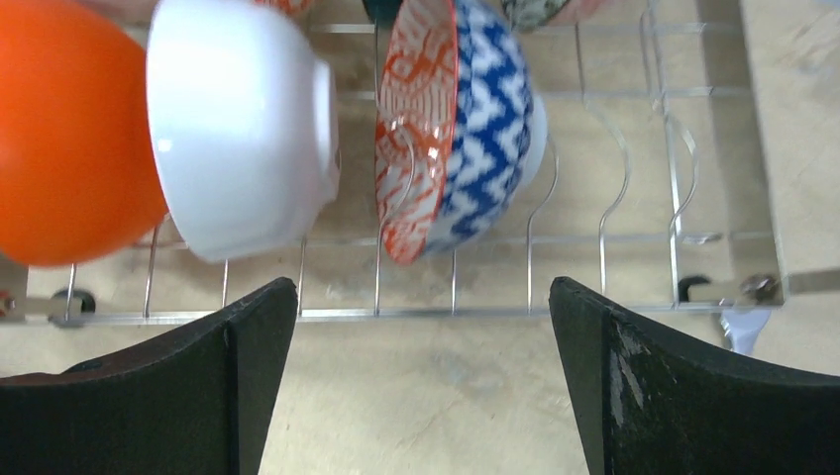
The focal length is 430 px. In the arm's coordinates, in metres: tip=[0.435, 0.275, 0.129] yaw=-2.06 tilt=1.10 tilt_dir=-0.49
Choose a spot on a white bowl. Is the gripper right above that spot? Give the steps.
White bowl: at (240, 83)
Spot straight below the gripper: (425, 307)
Error right in the image ~ -0.060 m
Error up in the image ~ 0.066 m
Image right, in the arm's axes = (cos(yaw), sin(yaw)) = (cos(-2.06), sin(-2.06)) = (-0.470, -0.883)
Image up, in the arm's axes = (-sin(yaw), cos(yaw)) = (0.883, -0.470)
Move = error right * image right + error up * image up = -0.060 * (-0.470, -0.883) + 0.066 * (0.883, -0.470) = (0.086, 0.022) m
New position = tip + move = (0.435, 0.275) + (0.086, 0.022) = (0.521, 0.297) m
Distance to move = sqrt(0.086**2 + 0.022**2) = 0.089 m
Lined up (within 0.02 m)? 0.089 >= 0.02, so no
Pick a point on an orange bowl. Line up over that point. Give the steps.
Orange bowl: at (82, 203)
Spot straight below the gripper: (425, 307)
Error right in the image ~ -0.131 m
Error up in the image ~ 0.033 m
Image right, in the arm's axes = (cos(yaw), sin(yaw)) = (cos(-2.06), sin(-2.06)) = (-0.470, -0.883)
Image up, in the arm's axes = (-sin(yaw), cos(yaw)) = (0.883, -0.470)
Move = error right * image right + error up * image up = -0.131 * (-0.470, -0.883) + 0.033 * (0.883, -0.470) = (0.091, 0.100) m
New position = tip + move = (0.435, 0.275) + (0.091, 0.100) = (0.526, 0.375) m
Distance to move = sqrt(0.091**2 + 0.100**2) = 0.135 m
Lined up before the move (within 0.02 m)? 0.135 >= 0.02, so no
